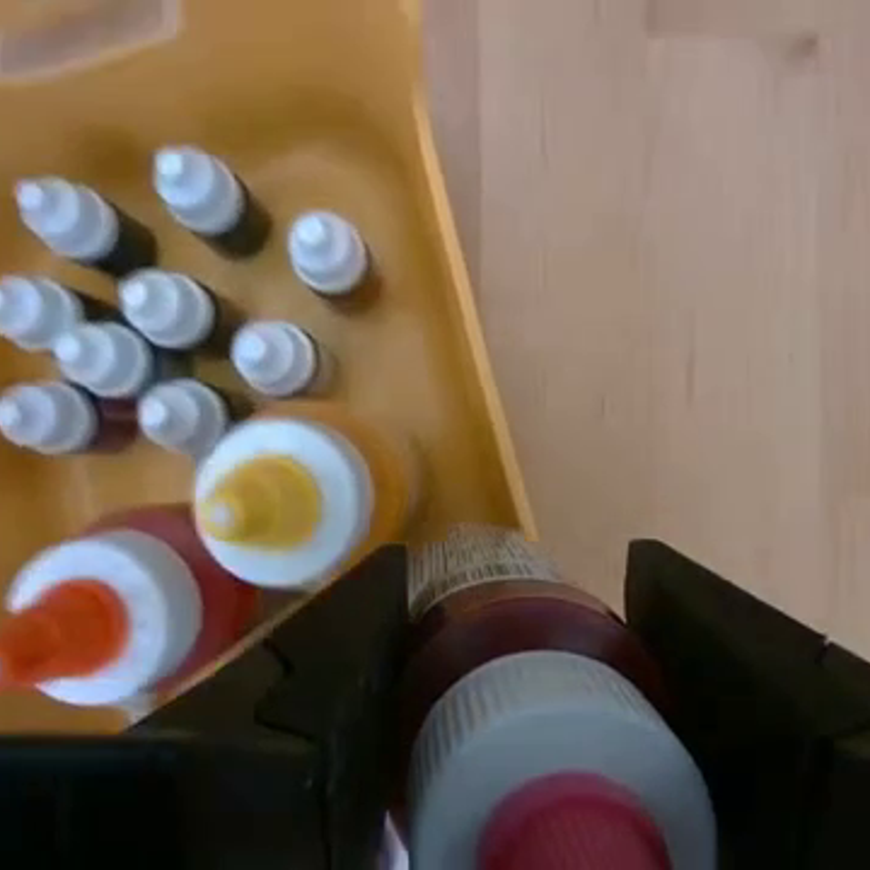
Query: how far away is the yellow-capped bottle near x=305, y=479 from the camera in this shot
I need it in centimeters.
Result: 12.9 centimeters
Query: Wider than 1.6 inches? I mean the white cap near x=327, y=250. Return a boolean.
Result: false
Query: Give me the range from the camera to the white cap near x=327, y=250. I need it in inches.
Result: 7.3 inches
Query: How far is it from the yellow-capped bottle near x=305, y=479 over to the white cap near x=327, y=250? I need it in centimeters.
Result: 7.7 centimeters
